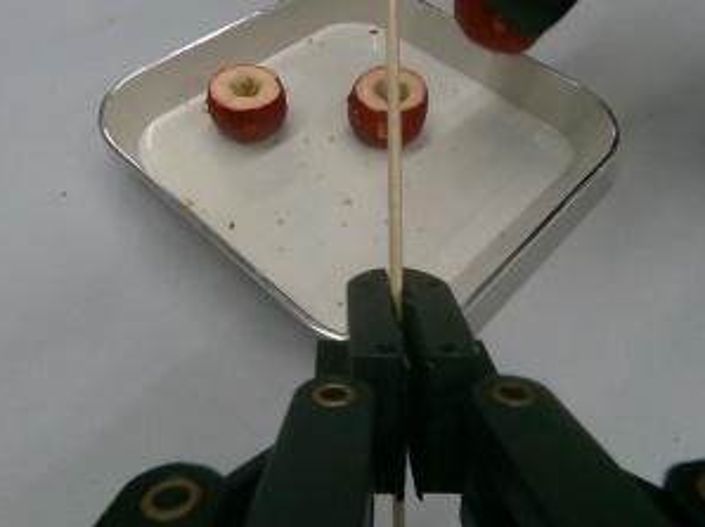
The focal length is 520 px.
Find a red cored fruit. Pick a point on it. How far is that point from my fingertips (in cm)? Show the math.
Where the fingertips would meet: at (384, 317), depth ≈ 11.4 cm
Red cored fruit: at (247, 107), depth ≈ 18.2 cm
Ahead = object depth − fingertip depth = 18.2 − 11.4 = 6.8 cm
Right of the fingertips ≈ -4.3 cm
Down from the fingertips ≈ -7.0 cm
Distance = √(ahead² + right² + down²) = √(6.8² + (-4.3)² + (-7.0)²) = 10.7 cm
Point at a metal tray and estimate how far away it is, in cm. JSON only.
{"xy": [509, 157], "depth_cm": 20.1}
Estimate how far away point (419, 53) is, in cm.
23.5
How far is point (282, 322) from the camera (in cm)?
15.9
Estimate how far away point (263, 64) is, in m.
0.23
